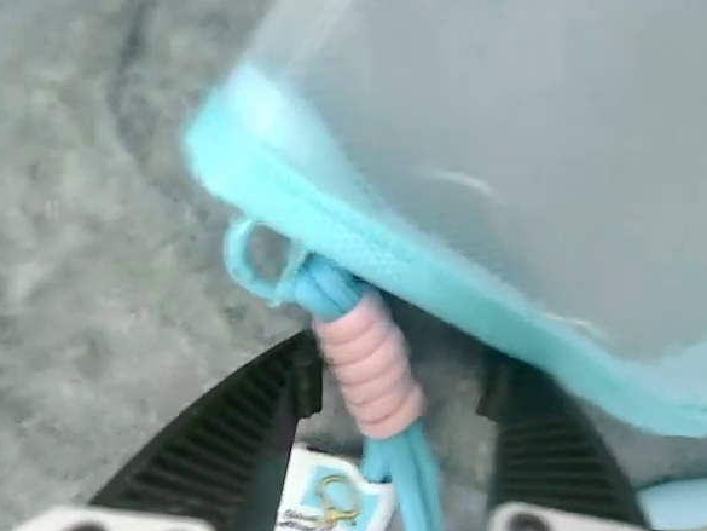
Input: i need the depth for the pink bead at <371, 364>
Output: Roughly 4 inches.
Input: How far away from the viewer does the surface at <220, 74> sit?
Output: Roughly 4 inches.
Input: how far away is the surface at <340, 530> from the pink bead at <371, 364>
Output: Roughly 2 inches.
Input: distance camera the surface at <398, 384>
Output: Roughly 4 inches.
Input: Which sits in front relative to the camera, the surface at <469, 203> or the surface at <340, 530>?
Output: The surface at <469, 203>.
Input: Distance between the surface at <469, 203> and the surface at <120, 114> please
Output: Roughly 3 inches.
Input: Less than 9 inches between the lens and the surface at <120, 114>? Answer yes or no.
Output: Yes.
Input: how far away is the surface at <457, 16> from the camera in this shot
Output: Roughly 4 inches.
